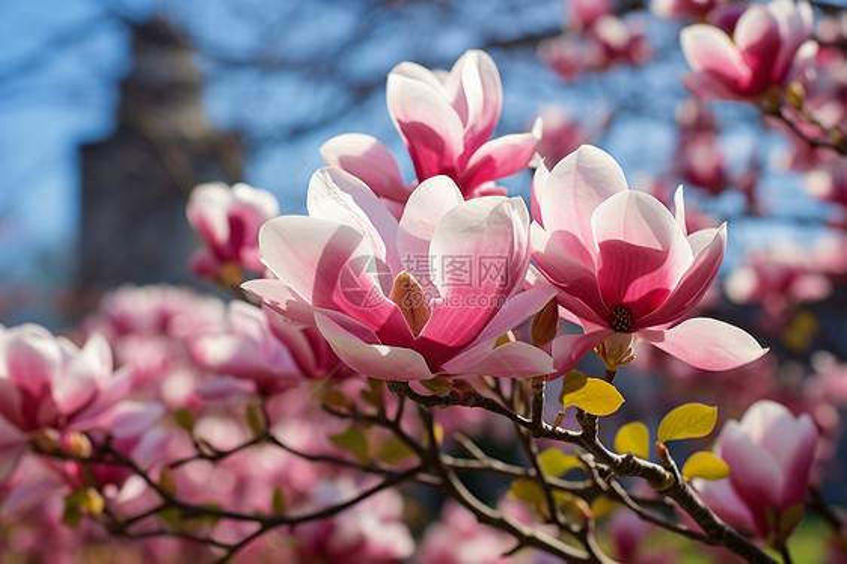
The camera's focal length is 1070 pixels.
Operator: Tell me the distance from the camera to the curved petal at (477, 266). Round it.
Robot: Around 50 centimeters.
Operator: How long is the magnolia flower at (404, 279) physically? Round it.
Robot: Estimated 13 centimeters.
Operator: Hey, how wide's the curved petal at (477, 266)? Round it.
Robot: Somewhere near 5 centimeters.
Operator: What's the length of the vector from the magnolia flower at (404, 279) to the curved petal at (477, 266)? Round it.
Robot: About 4 centimeters.
